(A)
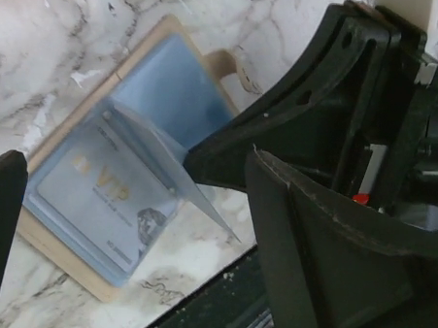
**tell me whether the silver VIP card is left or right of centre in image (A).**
left

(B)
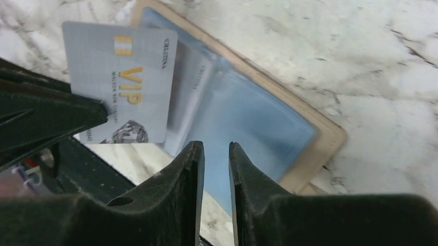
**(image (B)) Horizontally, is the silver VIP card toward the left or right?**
left

